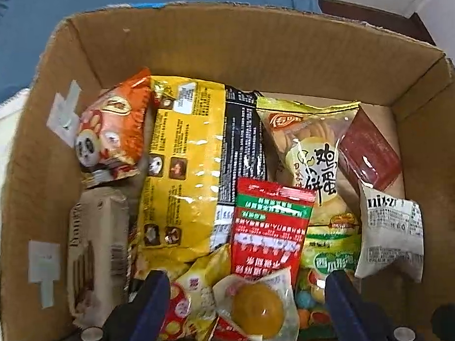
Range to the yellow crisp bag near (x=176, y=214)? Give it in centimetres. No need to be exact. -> Around 22 centimetres.
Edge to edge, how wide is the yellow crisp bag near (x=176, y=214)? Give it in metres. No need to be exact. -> I'd put it at 0.05 metres.
